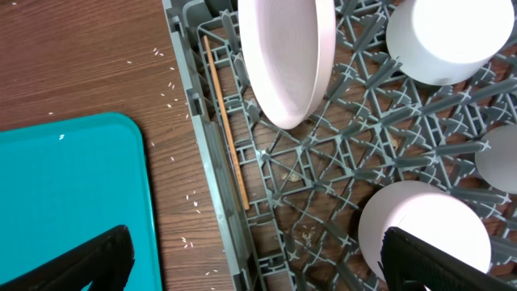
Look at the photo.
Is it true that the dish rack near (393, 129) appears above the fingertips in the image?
Yes

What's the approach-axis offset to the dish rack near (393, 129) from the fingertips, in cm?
23.9cm

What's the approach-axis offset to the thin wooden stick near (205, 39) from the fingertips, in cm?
31.5cm

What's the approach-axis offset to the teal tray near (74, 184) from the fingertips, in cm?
24.2cm

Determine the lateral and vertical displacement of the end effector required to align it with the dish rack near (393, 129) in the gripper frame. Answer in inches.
Right by 6.8in, down by 1.9in

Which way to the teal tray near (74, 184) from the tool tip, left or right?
Left

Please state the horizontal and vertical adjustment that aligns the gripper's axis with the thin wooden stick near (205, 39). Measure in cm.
Left by 7.2cm, up by 5.4cm

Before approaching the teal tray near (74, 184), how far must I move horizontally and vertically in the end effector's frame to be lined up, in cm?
Left by 26.2cm, down by 13.6cm

